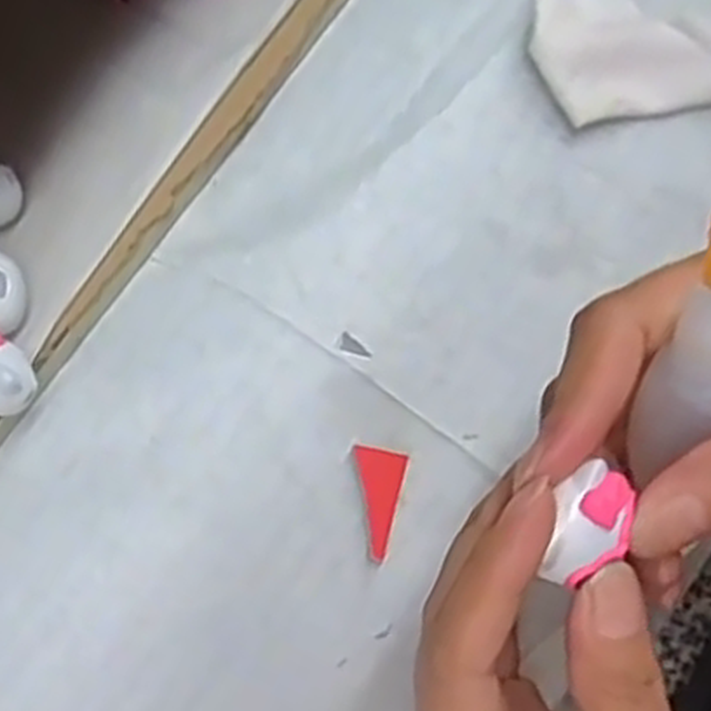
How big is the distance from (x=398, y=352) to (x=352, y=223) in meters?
0.05

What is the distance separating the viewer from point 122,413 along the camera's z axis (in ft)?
1.03

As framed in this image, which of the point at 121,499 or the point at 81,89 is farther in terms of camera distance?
the point at 81,89

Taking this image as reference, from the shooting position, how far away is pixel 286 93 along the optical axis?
14.28 inches

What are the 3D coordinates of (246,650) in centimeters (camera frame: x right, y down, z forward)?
(-3.2, 8.7, 28.9)

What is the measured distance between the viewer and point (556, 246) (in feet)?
1.14

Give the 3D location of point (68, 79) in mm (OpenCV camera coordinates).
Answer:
(-98, -92, 353)

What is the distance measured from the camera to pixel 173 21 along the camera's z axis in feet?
1.18

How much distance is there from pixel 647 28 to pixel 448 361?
133 mm

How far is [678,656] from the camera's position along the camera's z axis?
30.0 cm

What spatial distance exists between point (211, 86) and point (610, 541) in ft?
0.70

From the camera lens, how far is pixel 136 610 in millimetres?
292

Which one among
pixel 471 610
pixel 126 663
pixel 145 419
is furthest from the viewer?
pixel 145 419

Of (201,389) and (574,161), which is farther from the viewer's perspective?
(574,161)

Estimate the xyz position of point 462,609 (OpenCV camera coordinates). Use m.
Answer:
(0.022, 0.052, 0.204)

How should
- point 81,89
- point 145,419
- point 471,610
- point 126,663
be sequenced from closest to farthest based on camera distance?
1. point 471,610
2. point 126,663
3. point 145,419
4. point 81,89

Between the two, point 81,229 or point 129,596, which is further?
point 81,229

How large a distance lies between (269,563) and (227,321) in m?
0.08

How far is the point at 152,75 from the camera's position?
1.151ft

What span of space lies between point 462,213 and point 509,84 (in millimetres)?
49

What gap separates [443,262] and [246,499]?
0.10 m

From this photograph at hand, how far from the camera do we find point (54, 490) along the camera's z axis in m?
0.31

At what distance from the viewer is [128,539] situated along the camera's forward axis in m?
0.30
